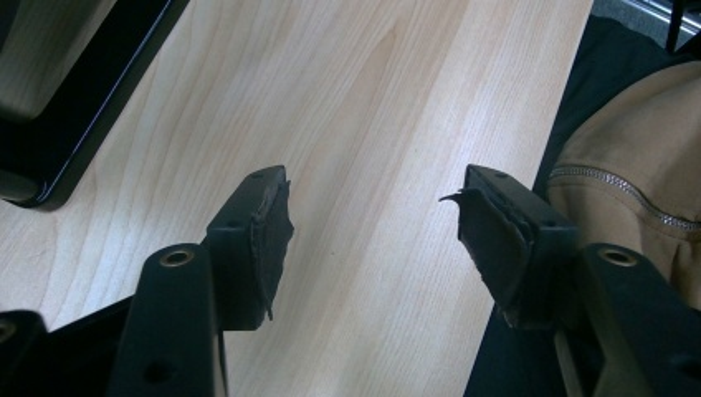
| more distant of pixel [640, 273] / pixel [501, 100] | pixel [501, 100] |
| pixel [468, 139]–pixel [346, 293] distance | 12.1 cm |
| pixel [382, 227] depth | 21.3 cm |
| pixel [647, 215] depth from viewpoint | 25.0 cm |
| pixel [468, 139] depth | 22.7 cm |
| line length pixel [382, 227] to pixel [647, 215] | 19.3 cm |
| pixel [432, 171] z distance from camera | 22.1 cm |
| pixel [346, 293] depth (from camera) | 20.6 cm |
